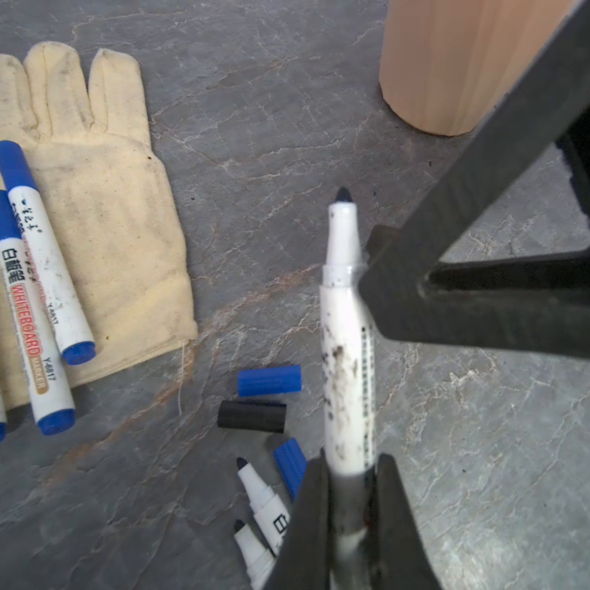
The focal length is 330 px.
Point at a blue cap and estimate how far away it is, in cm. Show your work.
Position in the image: (279, 379)
Endpoints: (237, 384), (301, 377)
Size in pixels = sqrt((301 - 237)^2 + (384 - 377)^2) = 64 px
Real size ≈ 3.3 cm
Depth = focal length * real size / size in pixels = 330 * 3.3 / 64 = 17.0 cm
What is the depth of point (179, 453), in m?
0.17
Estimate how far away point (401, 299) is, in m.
0.07
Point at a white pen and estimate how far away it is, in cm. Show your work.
Position in the image: (344, 316)
Endpoints: (324, 388), (373, 386)
Size in pixels = sqrt((373 - 324)^2 + (388 - 386)^2) = 49 px
Real size ≈ 1.2 cm
Depth = focal length * real size / size in pixels = 330 * 1.2 / 49 = 8.1 cm
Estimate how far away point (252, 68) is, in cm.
30.0
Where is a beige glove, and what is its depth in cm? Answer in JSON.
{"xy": [79, 130], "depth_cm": 22.5}
